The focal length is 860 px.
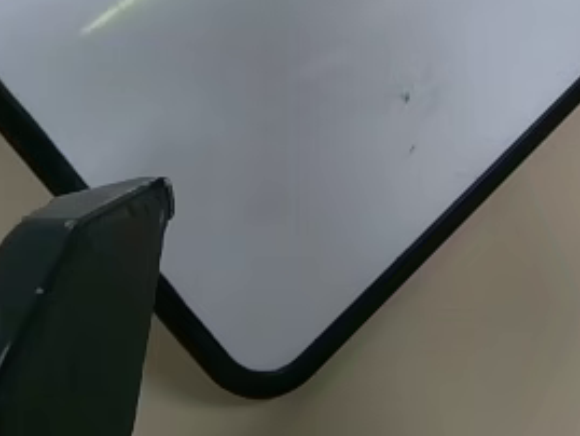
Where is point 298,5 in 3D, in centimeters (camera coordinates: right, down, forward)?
(0.2, -3.9, 15.3)

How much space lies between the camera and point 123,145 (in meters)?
0.144

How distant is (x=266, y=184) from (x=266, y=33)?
27mm

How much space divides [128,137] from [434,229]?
0.061 m

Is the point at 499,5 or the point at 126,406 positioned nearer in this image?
the point at 126,406

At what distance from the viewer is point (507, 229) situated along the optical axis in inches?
7.06

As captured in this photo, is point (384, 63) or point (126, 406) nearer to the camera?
point (126, 406)

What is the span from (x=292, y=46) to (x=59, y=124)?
42 millimetres

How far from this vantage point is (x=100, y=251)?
0.084 m

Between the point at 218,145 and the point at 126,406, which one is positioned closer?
the point at 126,406

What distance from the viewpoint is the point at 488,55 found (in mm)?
170

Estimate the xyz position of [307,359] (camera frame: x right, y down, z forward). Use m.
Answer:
(0.003, 0.026, 0.159)

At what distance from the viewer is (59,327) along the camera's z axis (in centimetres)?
7.3

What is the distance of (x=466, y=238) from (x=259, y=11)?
6.6cm

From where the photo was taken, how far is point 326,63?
0.512 ft

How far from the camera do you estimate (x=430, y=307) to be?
0.173 m

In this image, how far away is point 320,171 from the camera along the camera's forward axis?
158 mm

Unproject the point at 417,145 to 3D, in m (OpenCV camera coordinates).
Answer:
(0.025, -0.014, 0.165)

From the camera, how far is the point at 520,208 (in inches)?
7.14

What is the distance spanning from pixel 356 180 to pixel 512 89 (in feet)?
0.134

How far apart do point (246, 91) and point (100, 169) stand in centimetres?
2.8
